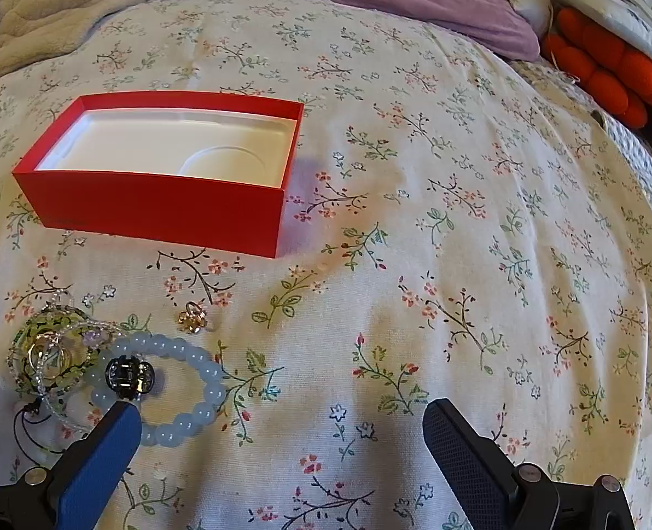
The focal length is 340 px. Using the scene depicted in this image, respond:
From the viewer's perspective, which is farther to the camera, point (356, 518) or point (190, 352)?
point (190, 352)

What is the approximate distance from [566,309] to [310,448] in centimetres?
22.9

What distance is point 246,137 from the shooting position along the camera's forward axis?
0.683 ft

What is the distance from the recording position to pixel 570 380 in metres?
0.191

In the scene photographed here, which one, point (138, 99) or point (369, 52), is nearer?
point (138, 99)

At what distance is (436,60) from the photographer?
0.379m

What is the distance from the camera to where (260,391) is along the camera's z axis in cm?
16.0

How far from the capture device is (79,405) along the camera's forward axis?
0.132 meters

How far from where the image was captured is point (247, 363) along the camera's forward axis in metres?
0.167

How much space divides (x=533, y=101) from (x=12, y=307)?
627mm

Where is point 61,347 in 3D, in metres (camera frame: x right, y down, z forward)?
(-0.151, 0.044, 0.146)

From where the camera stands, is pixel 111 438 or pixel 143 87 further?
pixel 143 87

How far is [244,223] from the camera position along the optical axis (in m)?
0.180

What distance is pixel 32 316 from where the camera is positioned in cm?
14.9

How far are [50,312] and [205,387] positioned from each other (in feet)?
0.370

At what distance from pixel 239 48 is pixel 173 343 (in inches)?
13.36

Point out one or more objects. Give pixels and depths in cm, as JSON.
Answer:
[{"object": "red box", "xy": [162, 207], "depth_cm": 16.9}, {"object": "floral bedspread", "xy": [446, 249], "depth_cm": 23.0}]

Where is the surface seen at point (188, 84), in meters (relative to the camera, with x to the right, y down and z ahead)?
(-0.131, -0.190, 0.290)
